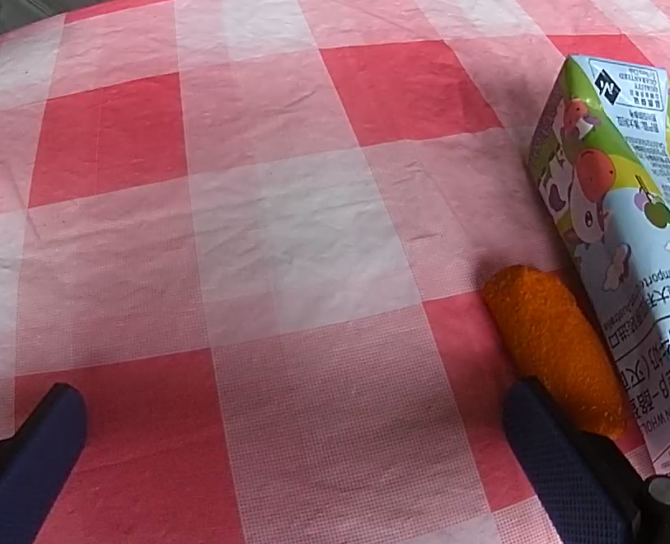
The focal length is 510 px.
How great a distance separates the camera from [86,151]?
0.15 m

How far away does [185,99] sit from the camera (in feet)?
0.55

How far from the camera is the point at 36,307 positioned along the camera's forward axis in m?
0.12

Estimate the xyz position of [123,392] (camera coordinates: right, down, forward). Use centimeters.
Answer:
(-5.1, 3.0, 11.4)

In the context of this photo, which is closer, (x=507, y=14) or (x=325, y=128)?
(x=325, y=128)

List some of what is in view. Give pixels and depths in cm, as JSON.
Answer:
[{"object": "orange peel", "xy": [556, 346], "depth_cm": 11.0}]

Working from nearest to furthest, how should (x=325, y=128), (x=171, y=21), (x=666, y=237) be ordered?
(x=666, y=237), (x=325, y=128), (x=171, y=21)

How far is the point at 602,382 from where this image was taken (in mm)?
103

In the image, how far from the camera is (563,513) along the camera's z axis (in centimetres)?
8.1

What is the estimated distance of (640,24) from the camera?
0.22 metres

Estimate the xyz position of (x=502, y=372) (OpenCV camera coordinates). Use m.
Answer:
(0.042, 0.026, 0.122)

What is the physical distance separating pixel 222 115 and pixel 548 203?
11.0 centimetres

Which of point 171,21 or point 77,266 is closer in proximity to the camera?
point 77,266

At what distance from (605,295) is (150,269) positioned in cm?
11.9

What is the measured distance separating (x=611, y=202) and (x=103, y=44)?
0.20 metres

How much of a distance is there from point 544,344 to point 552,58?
145 mm

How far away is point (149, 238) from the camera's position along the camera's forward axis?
13.7 centimetres

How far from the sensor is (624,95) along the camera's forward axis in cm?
12.3
